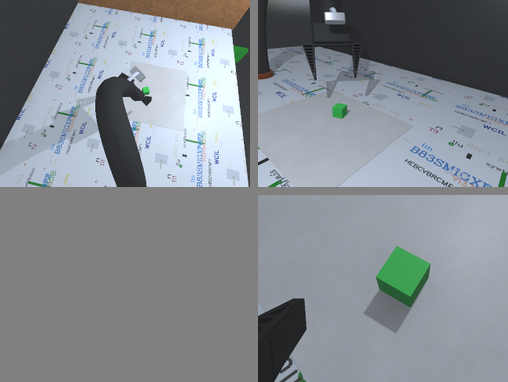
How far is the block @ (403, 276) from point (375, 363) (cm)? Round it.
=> They're about 7 centimeters apart.
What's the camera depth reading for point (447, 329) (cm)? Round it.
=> Somewhere near 24 centimeters.
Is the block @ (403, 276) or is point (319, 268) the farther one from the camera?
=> Point (319, 268) is the more distant one.
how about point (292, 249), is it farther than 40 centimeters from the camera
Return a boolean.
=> False
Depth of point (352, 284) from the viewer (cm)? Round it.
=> 26 centimeters or so.
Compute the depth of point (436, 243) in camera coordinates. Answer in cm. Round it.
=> Around 27 centimeters.
